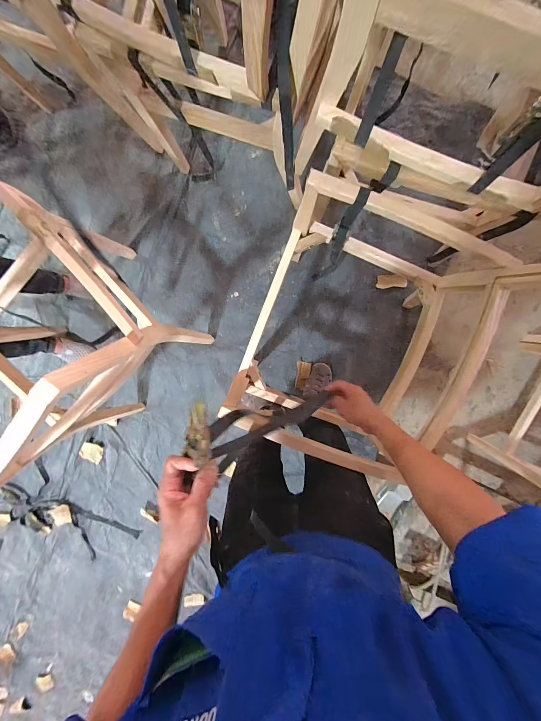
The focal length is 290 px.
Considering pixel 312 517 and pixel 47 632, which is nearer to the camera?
pixel 312 517

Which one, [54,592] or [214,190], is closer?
[214,190]

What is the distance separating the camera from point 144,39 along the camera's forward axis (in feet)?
1.835

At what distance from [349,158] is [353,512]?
2.301 ft

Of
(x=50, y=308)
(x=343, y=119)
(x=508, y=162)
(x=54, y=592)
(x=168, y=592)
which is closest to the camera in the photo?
(x=168, y=592)

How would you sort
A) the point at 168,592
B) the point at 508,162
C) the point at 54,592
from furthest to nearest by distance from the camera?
1. the point at 54,592
2. the point at 508,162
3. the point at 168,592

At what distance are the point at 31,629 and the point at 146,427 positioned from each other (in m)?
1.328

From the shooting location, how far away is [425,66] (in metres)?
1.060

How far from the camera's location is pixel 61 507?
4.636 feet

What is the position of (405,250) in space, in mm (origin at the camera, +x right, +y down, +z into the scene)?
(534, -434, 1139)

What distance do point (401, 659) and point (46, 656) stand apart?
2347mm

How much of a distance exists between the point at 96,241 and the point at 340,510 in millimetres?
1250

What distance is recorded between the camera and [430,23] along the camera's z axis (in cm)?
37.3

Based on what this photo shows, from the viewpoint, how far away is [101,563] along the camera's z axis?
148.3 centimetres

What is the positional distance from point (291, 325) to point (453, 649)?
3.605ft

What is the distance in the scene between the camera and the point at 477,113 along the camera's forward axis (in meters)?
1.044

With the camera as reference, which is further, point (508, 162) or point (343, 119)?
point (343, 119)

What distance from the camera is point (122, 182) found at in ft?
4.008

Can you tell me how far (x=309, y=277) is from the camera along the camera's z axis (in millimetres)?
1199

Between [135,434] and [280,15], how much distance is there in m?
1.432

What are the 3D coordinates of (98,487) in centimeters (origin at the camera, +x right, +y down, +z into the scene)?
(-84.5, 62.6, 141.7)

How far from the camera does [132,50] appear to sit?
57.9 centimetres

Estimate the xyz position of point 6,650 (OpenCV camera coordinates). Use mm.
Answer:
(-1441, 1588, 1574)
